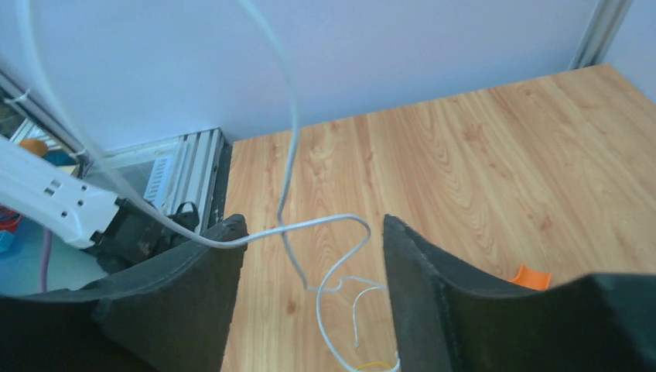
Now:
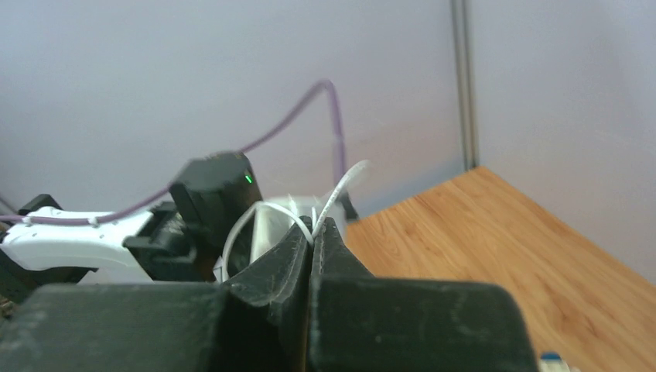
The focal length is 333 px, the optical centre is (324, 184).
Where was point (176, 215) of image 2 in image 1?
moved
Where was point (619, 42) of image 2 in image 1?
out of view
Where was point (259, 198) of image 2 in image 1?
moved
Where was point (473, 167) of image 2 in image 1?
[592, 63]
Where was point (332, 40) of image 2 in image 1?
out of view
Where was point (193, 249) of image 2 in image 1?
moved
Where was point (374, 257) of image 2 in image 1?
[412, 160]
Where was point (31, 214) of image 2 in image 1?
moved
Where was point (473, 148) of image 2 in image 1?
[607, 31]
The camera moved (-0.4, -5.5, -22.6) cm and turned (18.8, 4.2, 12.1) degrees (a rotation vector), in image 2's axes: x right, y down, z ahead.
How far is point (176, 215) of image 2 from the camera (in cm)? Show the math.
Same point in image 1: it moved, so can't triangulate
Depth: about 34.0 cm
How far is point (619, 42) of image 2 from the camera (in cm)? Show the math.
Same point in image 1: out of view, so can't triangulate
Depth: about 44.2 cm
